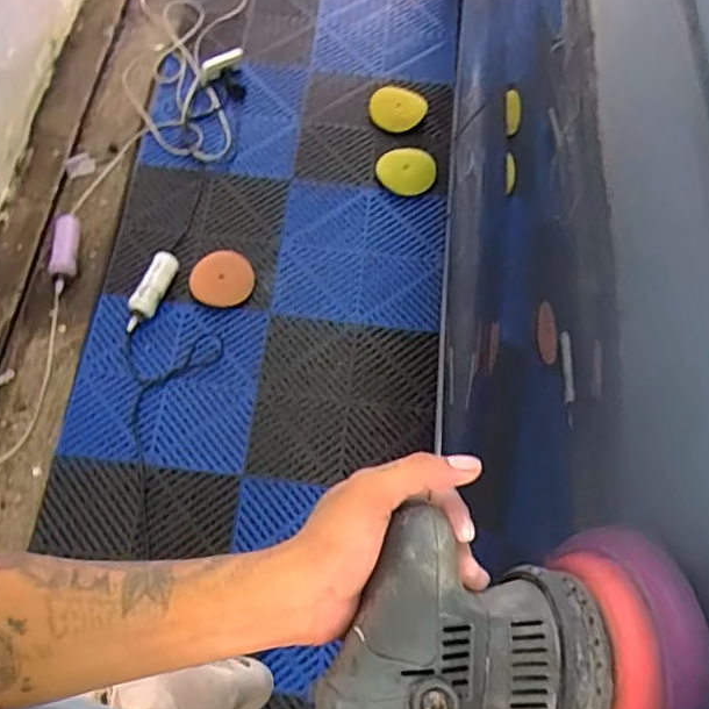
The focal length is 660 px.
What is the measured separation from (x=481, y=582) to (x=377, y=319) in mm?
1203

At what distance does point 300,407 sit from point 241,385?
5.42 inches

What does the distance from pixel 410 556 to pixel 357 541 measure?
2.7 cm

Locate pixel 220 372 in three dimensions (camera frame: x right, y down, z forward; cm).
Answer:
(-29.6, 4.1, 142.7)

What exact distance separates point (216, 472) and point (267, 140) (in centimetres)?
89.1

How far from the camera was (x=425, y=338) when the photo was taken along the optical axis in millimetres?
1476

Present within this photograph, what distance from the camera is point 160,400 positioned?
138.8cm

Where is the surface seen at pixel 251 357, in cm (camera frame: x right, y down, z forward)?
(-23.0, 0.8, 145.4)

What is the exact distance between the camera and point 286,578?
1.057 feet

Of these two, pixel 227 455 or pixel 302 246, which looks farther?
pixel 302 246

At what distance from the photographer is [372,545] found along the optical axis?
320mm

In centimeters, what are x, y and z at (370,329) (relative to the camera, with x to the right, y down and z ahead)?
(3.1, -5.2, 150.9)

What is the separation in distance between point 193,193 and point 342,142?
409mm

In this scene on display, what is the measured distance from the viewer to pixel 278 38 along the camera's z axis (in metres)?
1.88

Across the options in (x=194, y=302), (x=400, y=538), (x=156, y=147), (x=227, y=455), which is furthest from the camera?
(x=156, y=147)

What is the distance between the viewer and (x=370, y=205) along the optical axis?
166.9cm

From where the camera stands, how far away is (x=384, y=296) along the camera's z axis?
5.050 ft

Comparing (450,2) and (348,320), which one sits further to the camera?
(450,2)

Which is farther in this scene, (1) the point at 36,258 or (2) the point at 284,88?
(2) the point at 284,88

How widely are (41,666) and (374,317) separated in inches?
49.47

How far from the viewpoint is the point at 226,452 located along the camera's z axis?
1339mm

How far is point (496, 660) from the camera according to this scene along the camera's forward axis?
0.30m

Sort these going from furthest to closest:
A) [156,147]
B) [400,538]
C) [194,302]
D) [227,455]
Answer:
[156,147], [194,302], [227,455], [400,538]
